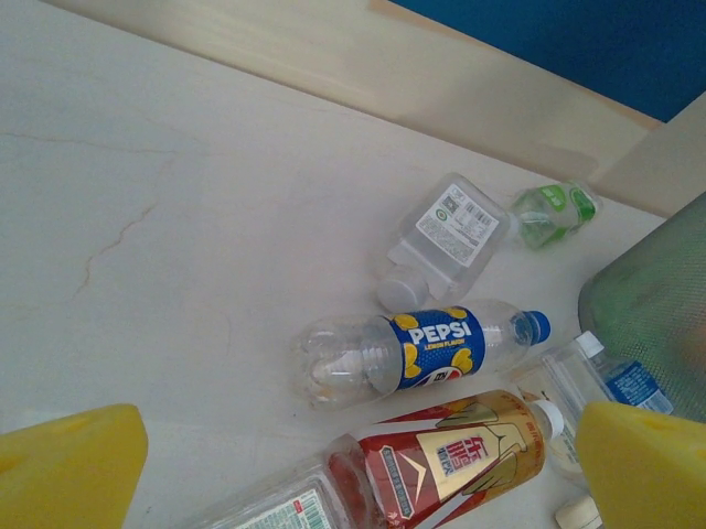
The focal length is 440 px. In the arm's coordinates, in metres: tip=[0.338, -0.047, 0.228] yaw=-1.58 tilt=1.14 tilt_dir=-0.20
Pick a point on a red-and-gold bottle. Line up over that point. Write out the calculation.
Red-and-gold bottle: at (441, 464)
Going straight down, the gripper lands at: (235, 517)
Gap right in the picture: about 0.114 m
Gap up in the picture: about 0.032 m
Picture right, in the arm's axes = (cos(yaw), sin(yaw)) = (cos(-1.58), sin(-1.58)) = (-0.009, -1.000)
Picture up, in the arm's axes = (-sin(yaw), cos(yaw)) = (1.000, -0.009)
Move = gap right * picture right + gap up * picture up = 0.114 * (-0.009, -1.000) + 0.032 * (1.000, -0.009) = (0.031, -0.114) m
New position = tip + move = (0.338, -0.047) + (0.031, -0.114) = (0.369, -0.161) m
Length of the move = sqrt(0.031^2 + (-0.114)^2) = 0.118 m
Lined up already (within 0.02 m)? 0.118 >= 0.02, so no
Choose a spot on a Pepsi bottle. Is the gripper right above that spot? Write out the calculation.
Pepsi bottle: at (429, 348)
Going straight down, the gripper lands at: (235, 517)
Gap right in the picture: about 0.117 m
Gap up in the picture: about 0.110 m
Picture right, in the arm's axes = (cos(yaw), sin(yaw)) = (cos(-1.58), sin(-1.58)) = (-0.009, -1.000)
Picture up, in the arm's axes = (-sin(yaw), cos(yaw)) = (1.000, -0.009)
Move = gap right * picture right + gap up * picture up = 0.117 * (-0.009, -1.000) + 0.110 * (1.000, -0.009) = (0.109, -0.118) m
New position = tip + move = (0.338, -0.047) + (0.109, -0.118) = (0.447, -0.165) m
Length of the move = sqrt(0.109^2 + (-0.118)^2) = 0.161 m
Lined up (within 0.02 m)? 0.161 >= 0.02, so no
